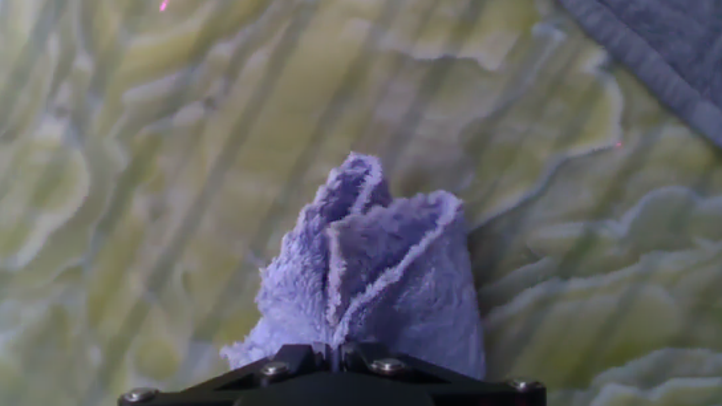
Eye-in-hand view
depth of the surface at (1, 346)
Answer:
About 35.0 cm.
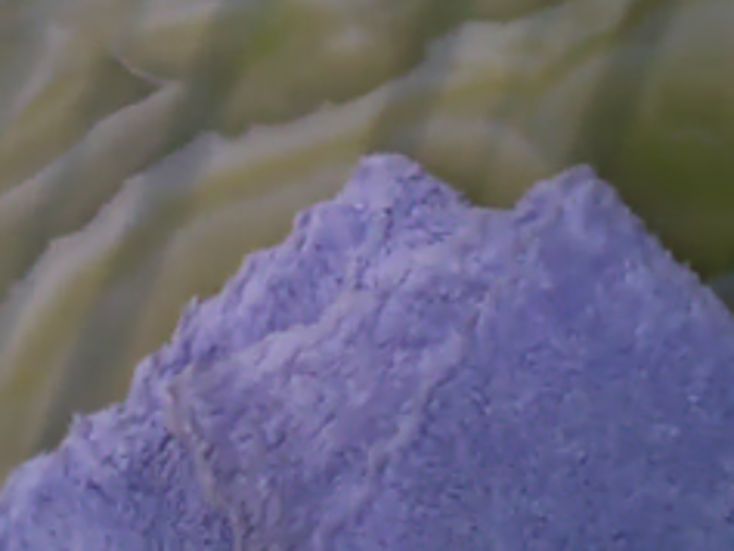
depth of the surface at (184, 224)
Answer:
About 28.5 cm.
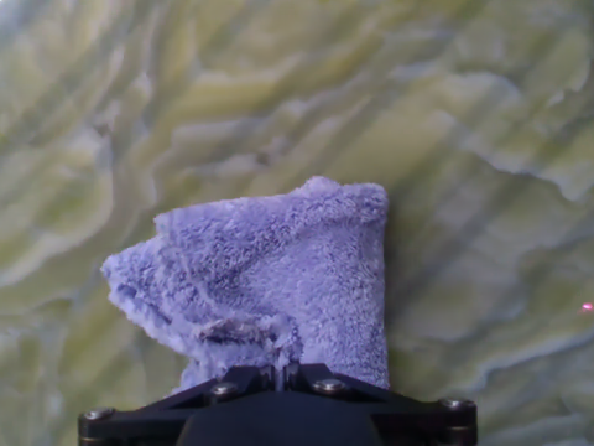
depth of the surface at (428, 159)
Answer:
About 28.6 cm.
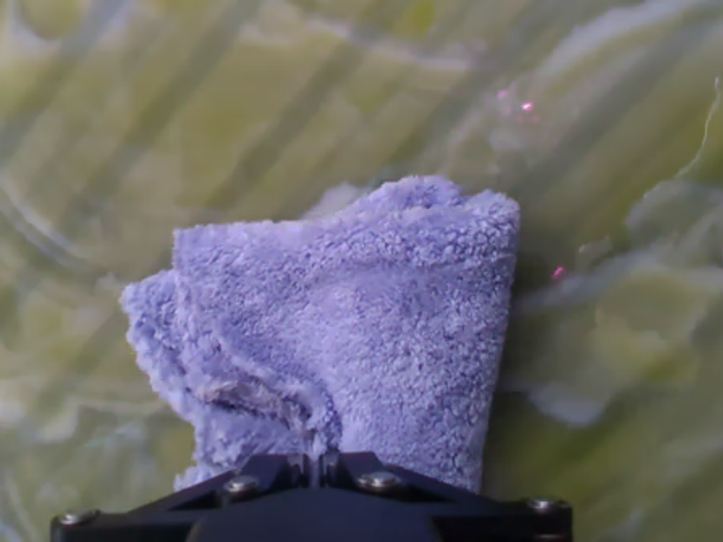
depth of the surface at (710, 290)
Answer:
About 26.1 cm.
